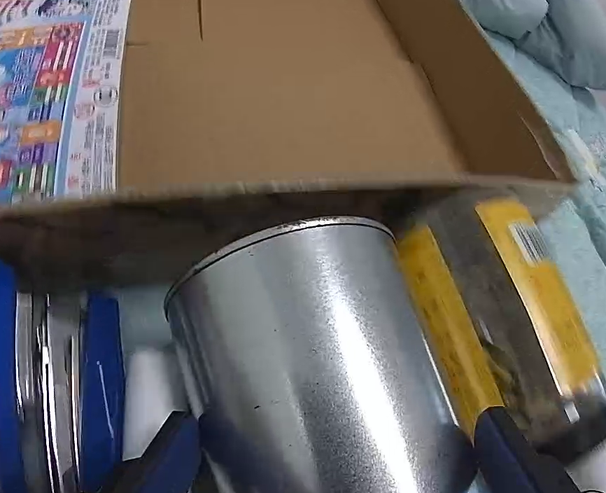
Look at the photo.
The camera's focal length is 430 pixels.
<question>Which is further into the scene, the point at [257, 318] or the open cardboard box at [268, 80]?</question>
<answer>The farther one is the open cardboard box at [268, 80].</answer>
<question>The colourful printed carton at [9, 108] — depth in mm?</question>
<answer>Roughly 165 mm.</answer>
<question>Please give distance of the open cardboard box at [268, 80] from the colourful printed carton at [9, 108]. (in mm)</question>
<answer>About 165 mm.</answer>
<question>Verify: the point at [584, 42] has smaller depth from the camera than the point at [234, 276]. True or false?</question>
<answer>False.</answer>
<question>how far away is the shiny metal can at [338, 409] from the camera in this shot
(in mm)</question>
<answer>Maybe 95 mm.</answer>
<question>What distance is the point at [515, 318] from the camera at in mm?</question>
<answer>The point at [515, 318] sits about 153 mm away.</answer>
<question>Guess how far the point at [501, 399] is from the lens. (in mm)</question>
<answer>About 151 mm.</answer>
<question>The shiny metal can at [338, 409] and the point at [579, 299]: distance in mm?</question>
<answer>It comes to 262 mm.</answer>
